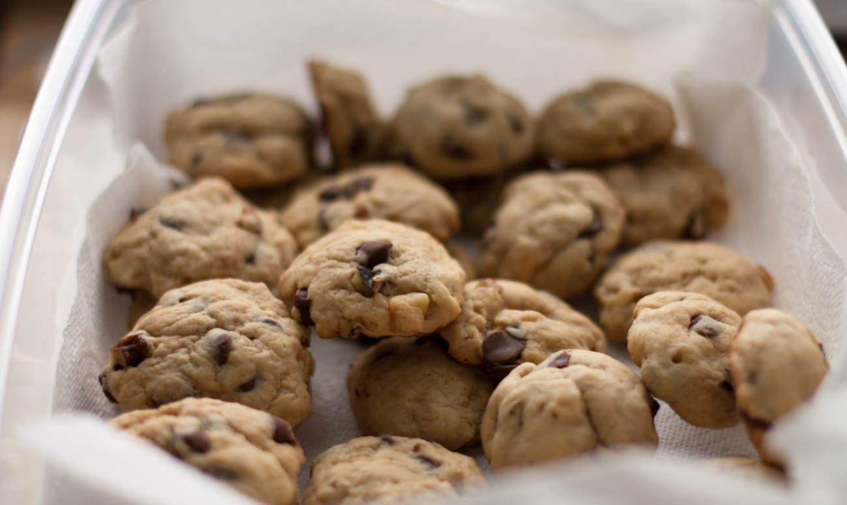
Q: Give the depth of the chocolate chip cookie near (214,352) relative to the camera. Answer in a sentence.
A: The camera is 0.313 m from the chocolate chip cookie near (214,352).
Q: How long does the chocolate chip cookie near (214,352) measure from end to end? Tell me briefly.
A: About 0.050 m, I think.
